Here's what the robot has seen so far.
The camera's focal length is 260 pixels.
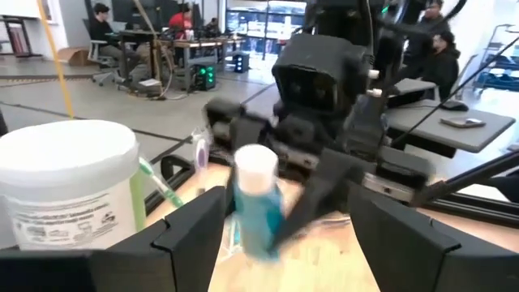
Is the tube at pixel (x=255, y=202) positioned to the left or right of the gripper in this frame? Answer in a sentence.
To reach the tube at pixel (x=255, y=202), the hand has to go left.
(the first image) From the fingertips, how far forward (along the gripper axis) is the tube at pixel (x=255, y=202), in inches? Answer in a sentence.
Projected onto the approach axis, the distance from the fingertips to the tube at pixel (x=255, y=202) comes to 1.2 in.
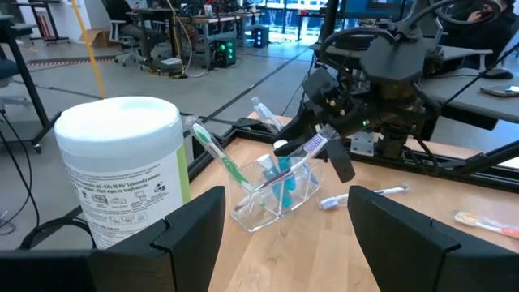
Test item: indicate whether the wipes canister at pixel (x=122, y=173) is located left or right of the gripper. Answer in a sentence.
With respect to the fingers, the wipes canister at pixel (x=122, y=173) is located on the left.
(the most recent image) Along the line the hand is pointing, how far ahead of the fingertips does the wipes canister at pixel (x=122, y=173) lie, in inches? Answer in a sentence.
The axial distance from the jaws to the wipes canister at pixel (x=122, y=173) is 3.8 in.
